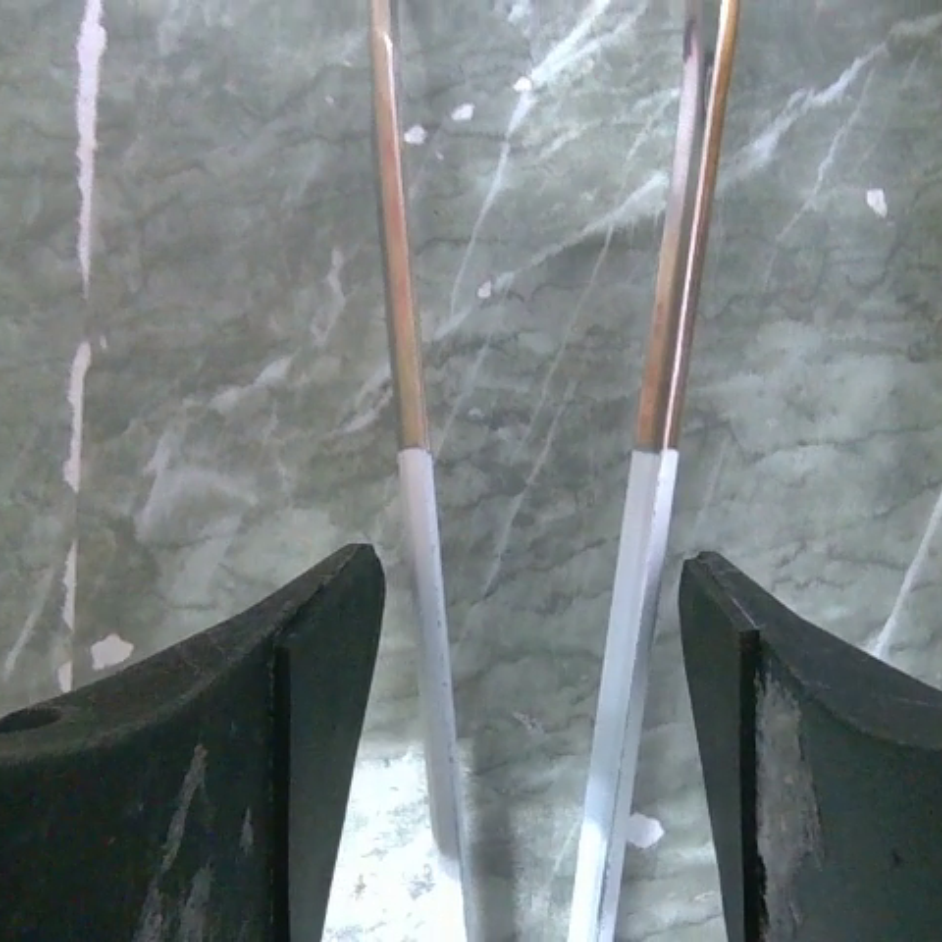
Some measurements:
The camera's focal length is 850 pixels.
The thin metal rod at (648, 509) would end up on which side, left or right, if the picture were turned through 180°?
left
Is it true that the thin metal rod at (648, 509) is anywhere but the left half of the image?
yes
